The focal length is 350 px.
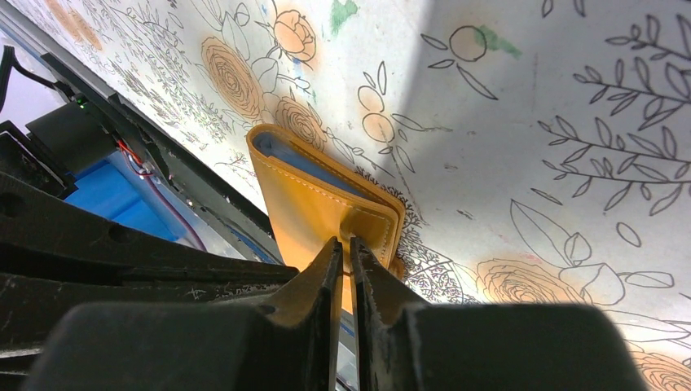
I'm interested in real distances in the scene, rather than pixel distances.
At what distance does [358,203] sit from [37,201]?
0.340 ft

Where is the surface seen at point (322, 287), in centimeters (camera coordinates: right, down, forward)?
(-0.7, 2.3, 9.2)

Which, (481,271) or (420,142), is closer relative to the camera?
(420,142)

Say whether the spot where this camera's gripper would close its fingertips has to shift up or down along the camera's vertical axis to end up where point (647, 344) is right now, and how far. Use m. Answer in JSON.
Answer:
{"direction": "down", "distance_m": 0.023}

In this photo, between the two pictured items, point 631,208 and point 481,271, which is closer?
point 631,208

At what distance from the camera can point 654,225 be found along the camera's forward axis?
75 mm

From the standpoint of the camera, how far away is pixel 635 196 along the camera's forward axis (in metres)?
0.07

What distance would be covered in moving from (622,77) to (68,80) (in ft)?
1.54

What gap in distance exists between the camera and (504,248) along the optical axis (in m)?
0.11

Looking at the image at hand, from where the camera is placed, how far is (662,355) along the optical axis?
0.10 metres

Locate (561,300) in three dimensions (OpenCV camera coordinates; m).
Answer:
(0.067, 0.032, 0.110)

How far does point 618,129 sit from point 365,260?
7.4 cm

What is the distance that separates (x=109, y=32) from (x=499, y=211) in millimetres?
250

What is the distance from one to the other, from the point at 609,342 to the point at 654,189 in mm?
56

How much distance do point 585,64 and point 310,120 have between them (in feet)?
0.30

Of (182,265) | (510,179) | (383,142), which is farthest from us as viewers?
(182,265)

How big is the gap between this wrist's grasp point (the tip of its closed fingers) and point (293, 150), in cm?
4.5

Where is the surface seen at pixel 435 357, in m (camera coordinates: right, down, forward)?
(0.008, 0.015, 0.033)

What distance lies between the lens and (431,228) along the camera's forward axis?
130 millimetres

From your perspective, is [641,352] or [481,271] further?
[481,271]

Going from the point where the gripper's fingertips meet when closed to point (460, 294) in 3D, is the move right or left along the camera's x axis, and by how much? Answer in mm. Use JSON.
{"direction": "right", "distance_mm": 48}

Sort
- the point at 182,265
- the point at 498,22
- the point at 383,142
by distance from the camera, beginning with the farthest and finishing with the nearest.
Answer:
1. the point at 182,265
2. the point at 383,142
3. the point at 498,22

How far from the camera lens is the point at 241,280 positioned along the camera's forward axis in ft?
0.49

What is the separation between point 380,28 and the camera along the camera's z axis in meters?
0.09

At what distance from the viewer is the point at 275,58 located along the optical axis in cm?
12.4

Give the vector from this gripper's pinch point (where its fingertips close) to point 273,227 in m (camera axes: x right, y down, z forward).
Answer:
(-0.041, -0.003, 0.047)

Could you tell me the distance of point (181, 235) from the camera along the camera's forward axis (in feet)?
2.25
